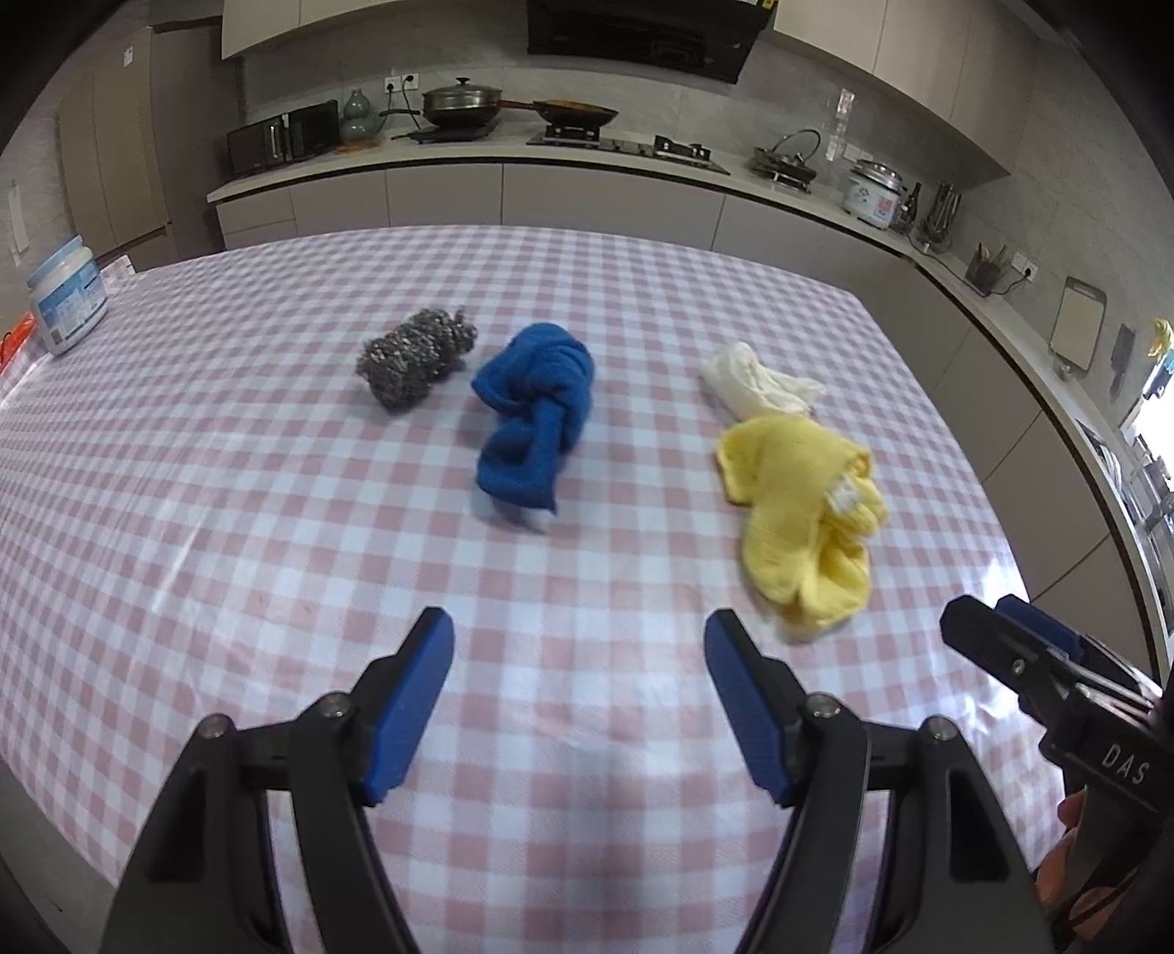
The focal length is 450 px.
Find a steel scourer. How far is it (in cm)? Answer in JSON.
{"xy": [414, 357], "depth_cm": 23.5}
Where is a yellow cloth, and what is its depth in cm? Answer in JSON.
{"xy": [804, 514], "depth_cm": 18.6}
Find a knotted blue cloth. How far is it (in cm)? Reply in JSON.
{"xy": [535, 419], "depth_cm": 21.5}
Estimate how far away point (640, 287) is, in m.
0.384
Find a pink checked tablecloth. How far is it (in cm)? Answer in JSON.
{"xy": [219, 514], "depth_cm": 19.7}
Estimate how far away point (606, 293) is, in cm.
36.8
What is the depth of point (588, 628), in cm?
18.6
